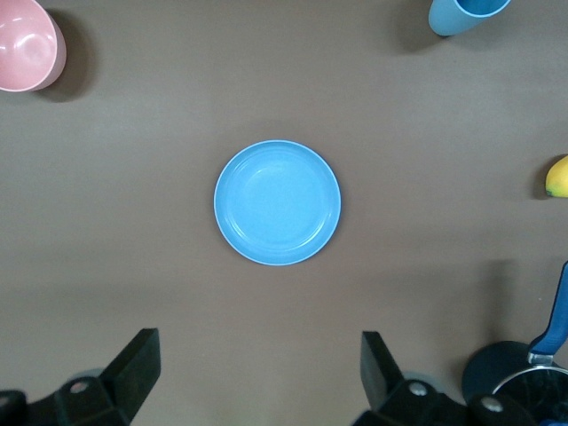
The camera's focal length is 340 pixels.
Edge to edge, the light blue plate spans 20.0 cm.
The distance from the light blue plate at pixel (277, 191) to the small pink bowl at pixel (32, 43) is 43.7 cm.
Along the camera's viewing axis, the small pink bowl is 52.1 cm out.
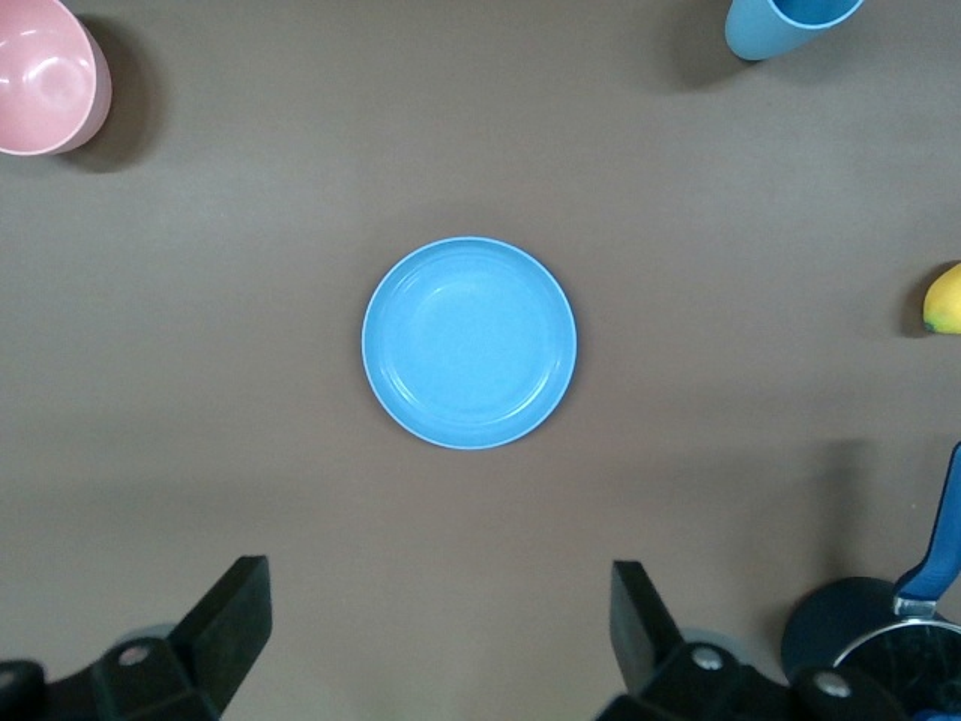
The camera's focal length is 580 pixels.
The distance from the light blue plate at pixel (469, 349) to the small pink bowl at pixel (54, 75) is 44.9 cm.
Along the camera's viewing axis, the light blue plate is 55.8 cm out.
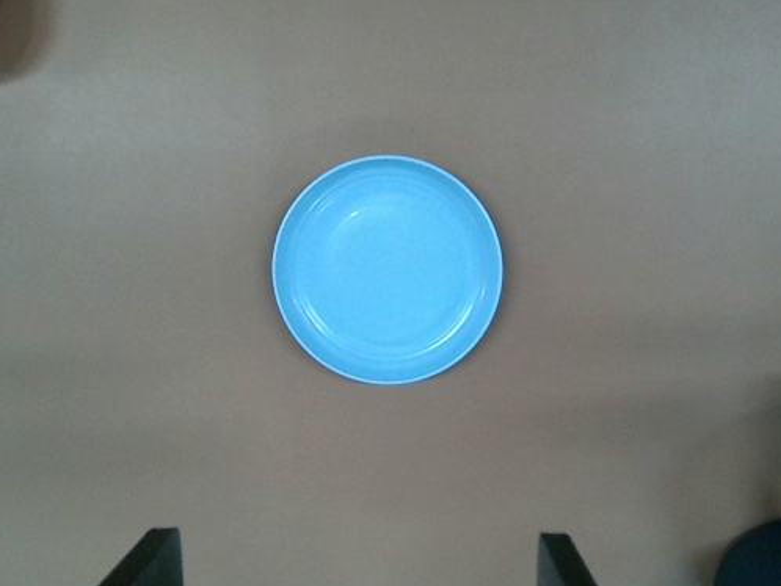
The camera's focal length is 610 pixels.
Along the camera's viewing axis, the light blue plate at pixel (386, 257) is 54.0 cm out.
